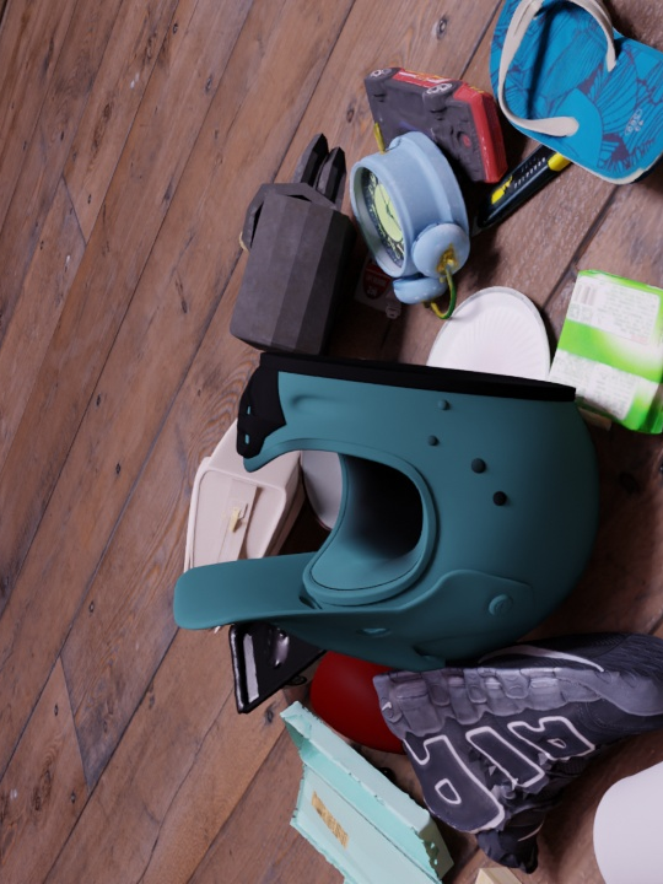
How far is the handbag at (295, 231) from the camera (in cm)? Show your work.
Edge pixels: (320, 135), (293, 354)
Physical span ≈ 20.1 cm
Span in pixels = √((320 − 293)² + (354 − 135)²) = 221 px
Focal length ≈ 1130 px
Distance = focal length × physical span ÷ span in pixels = 1130 × 20.1 ÷ 221 = 102.8 cm
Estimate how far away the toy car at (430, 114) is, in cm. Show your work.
Edge pixels: (366, 96), (504, 144)
Physical span ≈ 12.4 cm
Span in pixels = √((504 − 366)² + (144 − 96)²) = 146 px
Distance = focal length × physical span ÷ span in pixels = 1130 × 12.4 ÷ 146 = 96.0 cm
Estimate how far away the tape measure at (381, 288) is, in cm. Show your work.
Edge pixels: (356, 284), (402, 309)
Physical span ≈ 4.7 cm
Span in pixels = √((402 − 356)² + (309 − 284)²) = 52 px
Distance = focal length × physical span ÷ span in pixels = 1130 × 4.7 ÷ 52 = 102.1 cm
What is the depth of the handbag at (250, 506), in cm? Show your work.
Edge pixels: (231, 423), (231, 560)
Physical span ≈ 13.1 cm
Span in pixels = 560 − 423 = 137 px
Distance = focal length × physical span ÷ span in pixels = 1130 × 13.1 ÷ 137 = 108.1 cm
